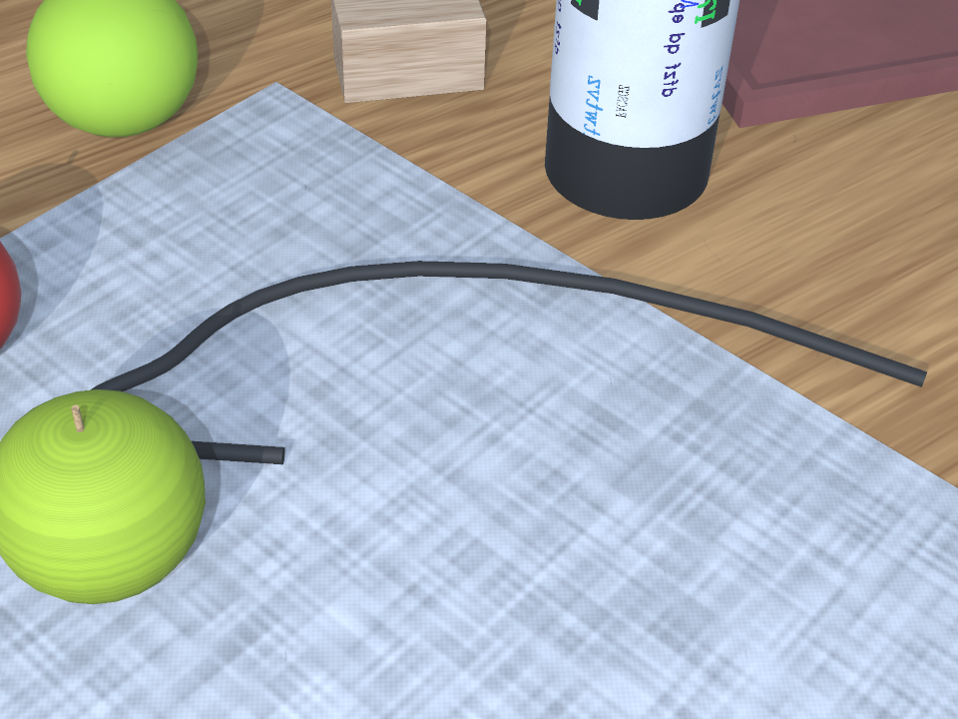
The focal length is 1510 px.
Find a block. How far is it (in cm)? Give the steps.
Pixel: (408, 47)
Edges: (333, 51), (484, 51)
Span in the image = 484 - 333 = 151 px
Physical span ≈ 7.2 cm
Distance from the camera = focal length × physical span / span in the image = 1510 × 7.2 / 151 = 72.0 cm
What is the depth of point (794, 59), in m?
0.758
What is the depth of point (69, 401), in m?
0.497
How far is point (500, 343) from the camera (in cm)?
61.4
